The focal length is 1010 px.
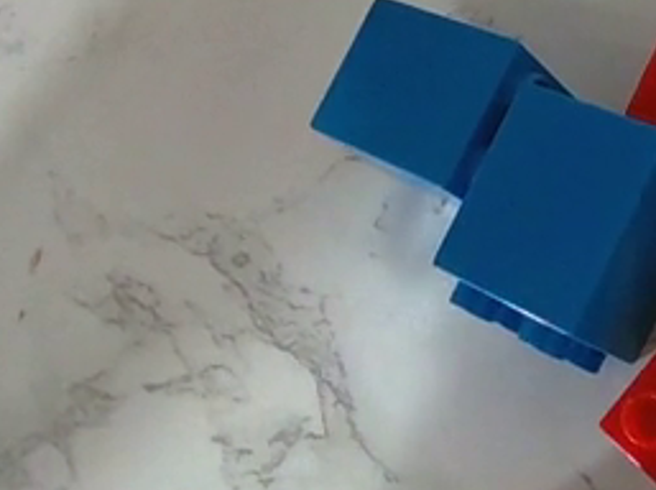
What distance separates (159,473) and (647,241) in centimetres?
13.8

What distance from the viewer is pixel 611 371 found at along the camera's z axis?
191mm

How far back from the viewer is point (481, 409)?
0.205m

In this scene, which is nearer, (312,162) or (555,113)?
(555,113)

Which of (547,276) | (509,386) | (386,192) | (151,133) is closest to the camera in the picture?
(547,276)

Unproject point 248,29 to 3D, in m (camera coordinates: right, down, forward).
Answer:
(-0.021, -0.059, 0.278)

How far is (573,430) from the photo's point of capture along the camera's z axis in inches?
7.58

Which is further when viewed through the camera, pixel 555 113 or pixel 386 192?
pixel 386 192

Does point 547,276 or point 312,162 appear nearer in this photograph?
point 547,276

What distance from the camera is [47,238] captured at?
0.996 ft

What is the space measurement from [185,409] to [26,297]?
7.5 centimetres

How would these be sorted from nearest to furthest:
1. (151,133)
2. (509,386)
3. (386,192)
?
(509,386)
(386,192)
(151,133)

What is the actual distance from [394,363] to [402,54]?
6.7 cm

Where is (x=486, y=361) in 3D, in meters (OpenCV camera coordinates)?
(0.033, 0.024, 0.207)

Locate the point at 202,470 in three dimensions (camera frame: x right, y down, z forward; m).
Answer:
(-0.029, 0.053, 0.245)

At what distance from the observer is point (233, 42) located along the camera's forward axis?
0.917 feet

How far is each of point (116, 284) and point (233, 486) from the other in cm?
7.1

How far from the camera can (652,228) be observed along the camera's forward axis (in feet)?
0.560

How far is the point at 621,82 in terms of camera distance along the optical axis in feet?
0.674

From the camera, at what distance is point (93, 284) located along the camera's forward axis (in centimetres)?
28.6

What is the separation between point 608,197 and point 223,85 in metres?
0.139

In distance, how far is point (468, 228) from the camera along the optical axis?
181 mm
